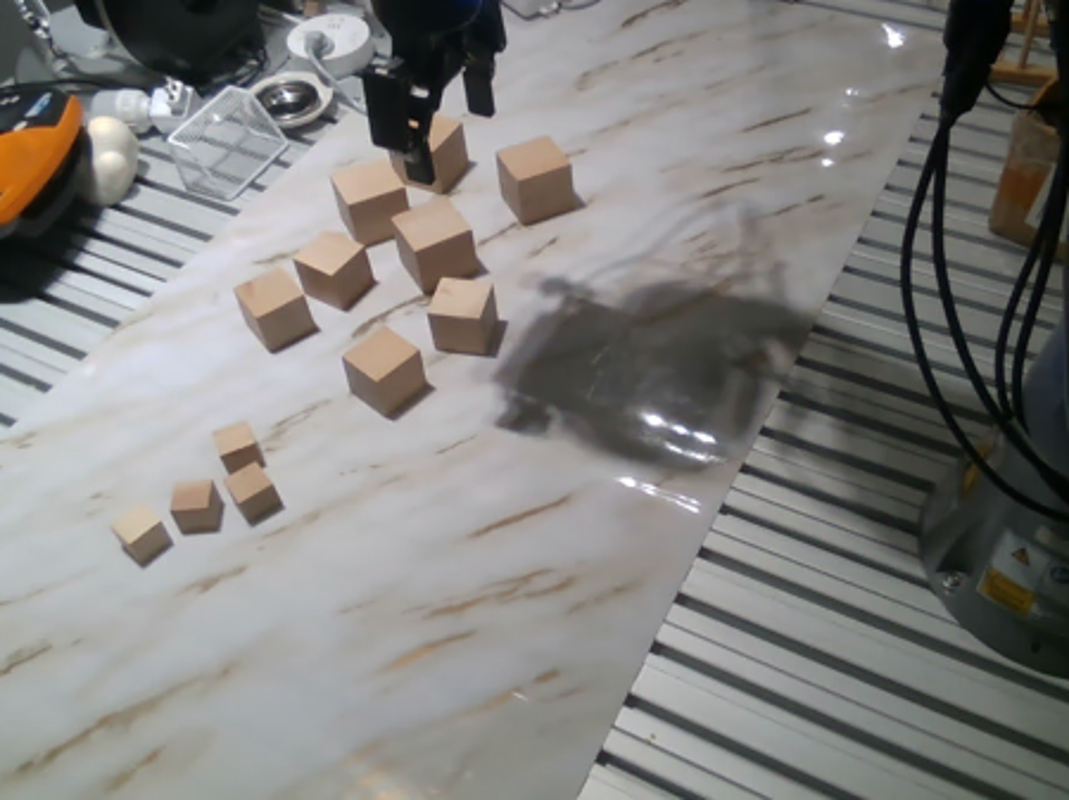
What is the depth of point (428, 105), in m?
0.77
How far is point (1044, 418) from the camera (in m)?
0.69
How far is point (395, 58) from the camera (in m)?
0.74
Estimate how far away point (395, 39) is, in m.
0.74
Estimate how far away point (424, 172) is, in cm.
80.3
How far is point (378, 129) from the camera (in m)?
0.76
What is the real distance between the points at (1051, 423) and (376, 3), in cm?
51.5
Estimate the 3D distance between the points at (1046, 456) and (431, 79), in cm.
47.9
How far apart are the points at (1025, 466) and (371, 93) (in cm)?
49.4
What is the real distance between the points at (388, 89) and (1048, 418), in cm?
47.7
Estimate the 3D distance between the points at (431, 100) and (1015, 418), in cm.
44.7
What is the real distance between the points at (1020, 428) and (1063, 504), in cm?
5.3
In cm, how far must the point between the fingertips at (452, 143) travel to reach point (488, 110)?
4.4
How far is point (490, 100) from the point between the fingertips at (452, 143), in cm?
4.7
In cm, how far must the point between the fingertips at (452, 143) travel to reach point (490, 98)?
4.8
